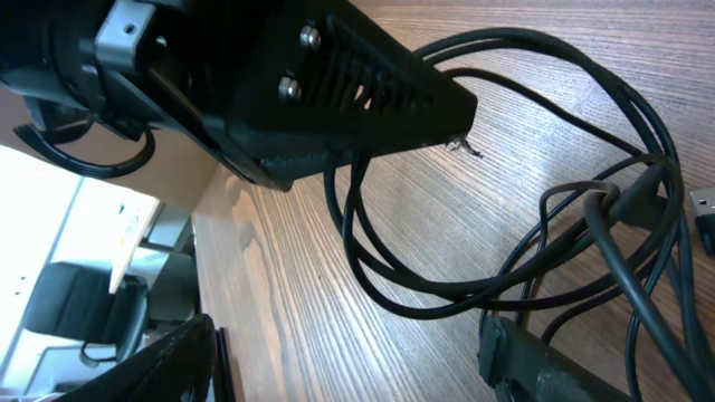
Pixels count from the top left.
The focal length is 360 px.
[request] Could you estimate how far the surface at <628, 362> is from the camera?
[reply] 164mm
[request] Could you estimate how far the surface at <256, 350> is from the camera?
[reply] 422mm
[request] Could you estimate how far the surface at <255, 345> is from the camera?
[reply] 428mm
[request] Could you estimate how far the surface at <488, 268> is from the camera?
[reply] 233mm
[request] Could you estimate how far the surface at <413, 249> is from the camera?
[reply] 286mm
